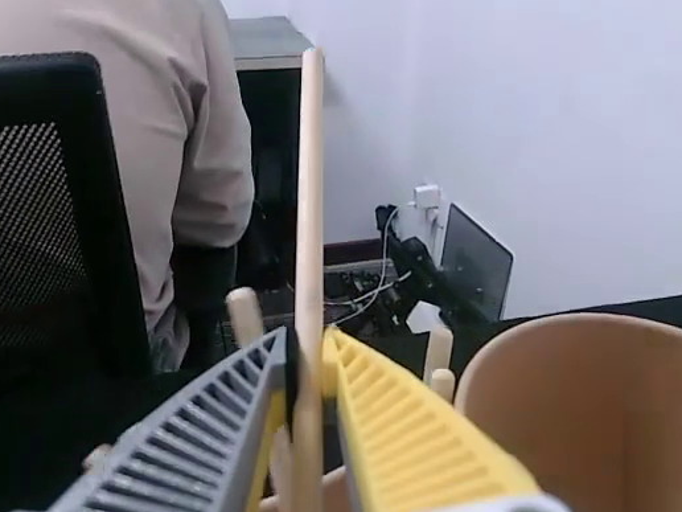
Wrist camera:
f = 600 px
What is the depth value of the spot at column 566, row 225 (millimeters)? 1231
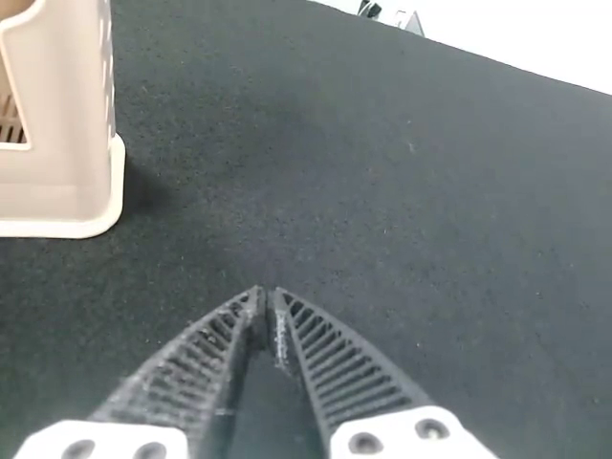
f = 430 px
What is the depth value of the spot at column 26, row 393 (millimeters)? 160
